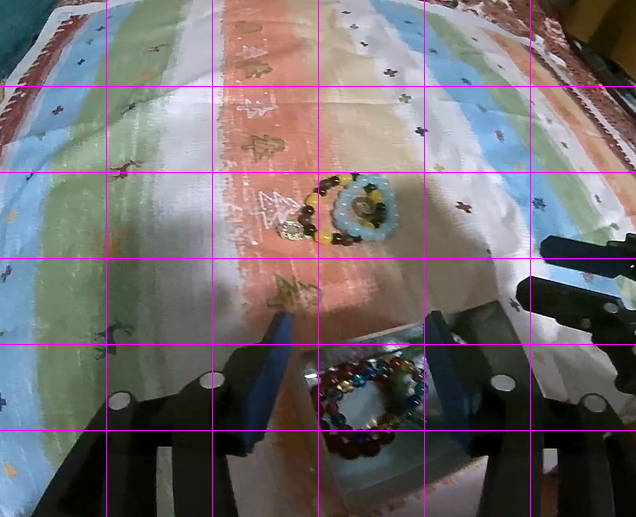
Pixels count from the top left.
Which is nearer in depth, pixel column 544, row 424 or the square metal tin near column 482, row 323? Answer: Pixel column 544, row 424.
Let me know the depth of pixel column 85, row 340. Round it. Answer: 19 cm.
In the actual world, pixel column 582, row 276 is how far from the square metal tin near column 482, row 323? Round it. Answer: 22 cm.
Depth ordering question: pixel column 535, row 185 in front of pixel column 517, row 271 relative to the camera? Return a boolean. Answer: False
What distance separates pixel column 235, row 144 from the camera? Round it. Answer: 30 cm.
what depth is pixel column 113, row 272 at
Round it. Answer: 22 cm.
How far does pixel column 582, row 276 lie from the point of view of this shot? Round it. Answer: 29 cm.
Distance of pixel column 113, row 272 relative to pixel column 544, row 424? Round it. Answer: 27 cm.
